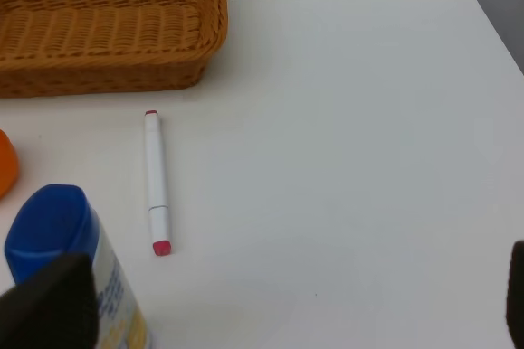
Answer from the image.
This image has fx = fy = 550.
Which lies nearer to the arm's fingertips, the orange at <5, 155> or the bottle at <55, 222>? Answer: The bottle.
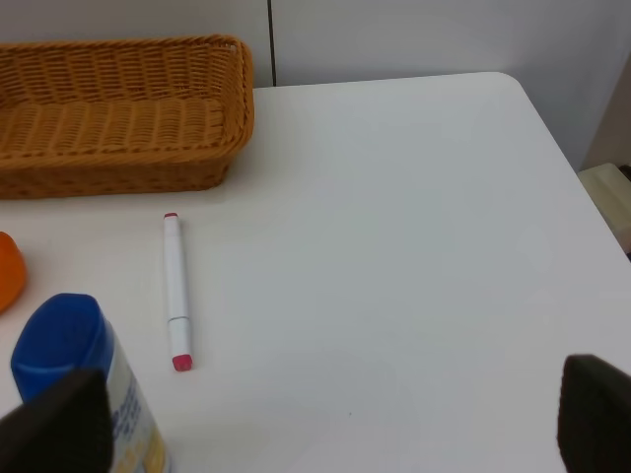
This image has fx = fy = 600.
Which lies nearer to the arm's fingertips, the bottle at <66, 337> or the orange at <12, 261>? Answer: The bottle.
